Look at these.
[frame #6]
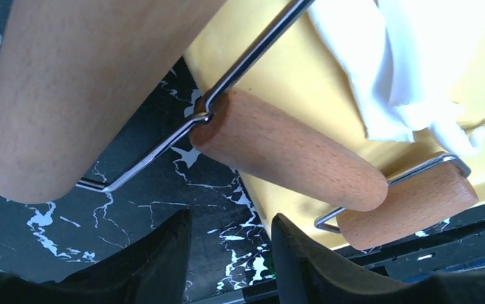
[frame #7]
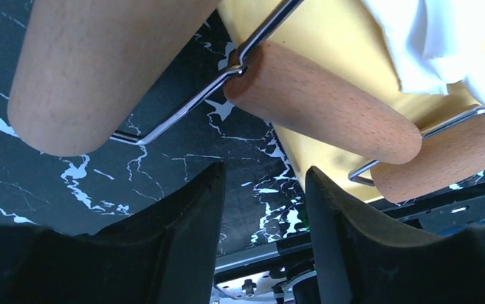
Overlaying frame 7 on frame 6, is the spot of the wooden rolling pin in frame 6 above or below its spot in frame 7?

below

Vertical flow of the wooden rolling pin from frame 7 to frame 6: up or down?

down

